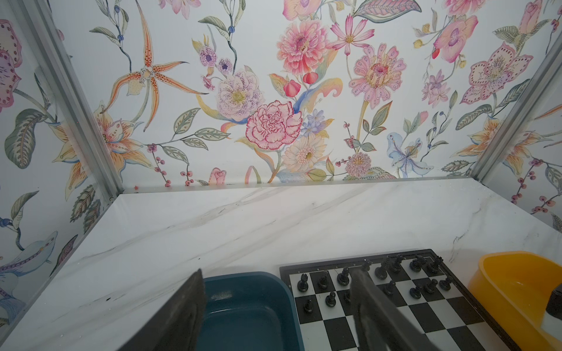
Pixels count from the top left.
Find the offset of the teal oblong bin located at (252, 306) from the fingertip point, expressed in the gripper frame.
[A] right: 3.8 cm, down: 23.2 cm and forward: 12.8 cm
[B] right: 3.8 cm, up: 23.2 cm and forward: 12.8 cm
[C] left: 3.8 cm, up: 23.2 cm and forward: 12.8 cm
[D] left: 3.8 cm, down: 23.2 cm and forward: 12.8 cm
D
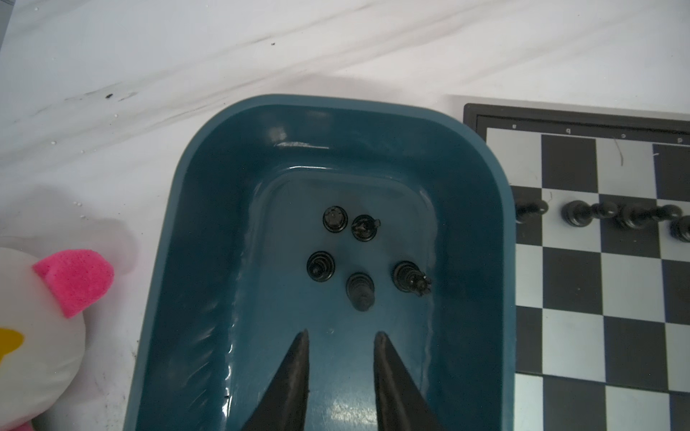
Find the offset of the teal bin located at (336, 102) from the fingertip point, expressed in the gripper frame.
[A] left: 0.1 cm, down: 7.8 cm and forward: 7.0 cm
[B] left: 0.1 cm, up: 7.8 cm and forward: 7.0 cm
B
